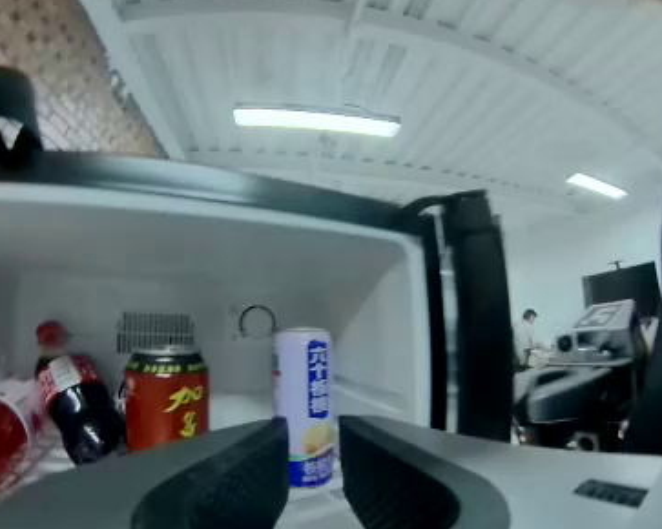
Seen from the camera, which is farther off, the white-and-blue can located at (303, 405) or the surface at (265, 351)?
The surface at (265, 351) sits farther back.
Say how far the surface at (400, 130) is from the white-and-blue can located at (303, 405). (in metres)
Just about 2.91 m.
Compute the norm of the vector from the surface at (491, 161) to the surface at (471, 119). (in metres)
Just about 0.89 m.
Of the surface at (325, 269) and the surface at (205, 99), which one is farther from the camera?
The surface at (205, 99) is the more distant one.
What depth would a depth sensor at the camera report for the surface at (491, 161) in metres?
It's about 3.03 m away.
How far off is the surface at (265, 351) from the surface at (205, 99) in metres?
Approximately 2.54 m.
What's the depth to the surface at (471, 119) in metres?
About 2.38 m from the camera.
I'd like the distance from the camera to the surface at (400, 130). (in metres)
2.62 m.
